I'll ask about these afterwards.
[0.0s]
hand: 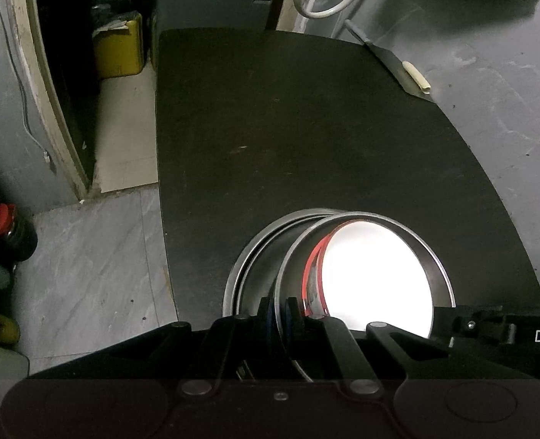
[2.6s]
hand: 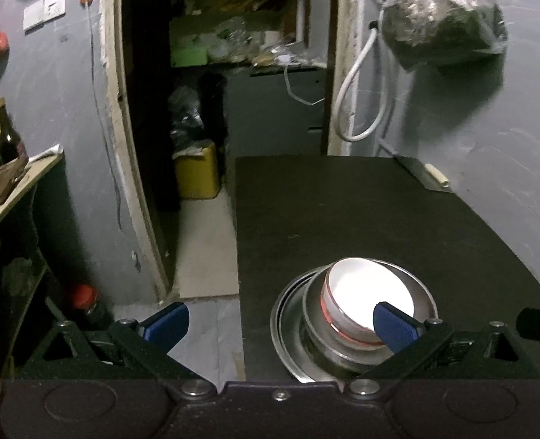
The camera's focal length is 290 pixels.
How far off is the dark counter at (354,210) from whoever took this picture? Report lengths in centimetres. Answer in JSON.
{"answer_cm": 47.8}
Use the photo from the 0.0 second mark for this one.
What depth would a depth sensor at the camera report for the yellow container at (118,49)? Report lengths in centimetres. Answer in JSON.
{"answer_cm": 119.0}
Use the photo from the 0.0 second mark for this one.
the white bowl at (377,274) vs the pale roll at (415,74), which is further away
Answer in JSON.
{"answer": "pale roll"}
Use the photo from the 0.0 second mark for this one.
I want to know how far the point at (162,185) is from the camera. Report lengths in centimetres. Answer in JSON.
{"answer_cm": 24.0}
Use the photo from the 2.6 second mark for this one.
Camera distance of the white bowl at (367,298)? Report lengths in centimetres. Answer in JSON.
{"answer_cm": 22.7}
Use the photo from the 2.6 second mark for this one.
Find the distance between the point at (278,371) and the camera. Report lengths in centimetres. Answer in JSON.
{"answer_cm": 24.4}
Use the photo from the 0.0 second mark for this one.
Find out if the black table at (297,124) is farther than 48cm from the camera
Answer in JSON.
{"answer": false}
